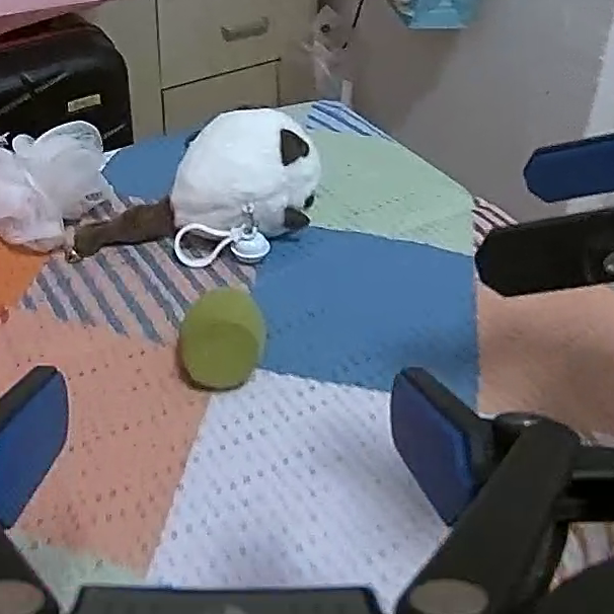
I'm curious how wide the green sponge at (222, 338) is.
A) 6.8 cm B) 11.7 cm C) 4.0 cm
C
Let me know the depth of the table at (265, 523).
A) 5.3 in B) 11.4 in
B
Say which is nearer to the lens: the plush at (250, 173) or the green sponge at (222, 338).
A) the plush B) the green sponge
B
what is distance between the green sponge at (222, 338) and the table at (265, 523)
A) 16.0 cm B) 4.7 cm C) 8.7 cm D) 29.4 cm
C
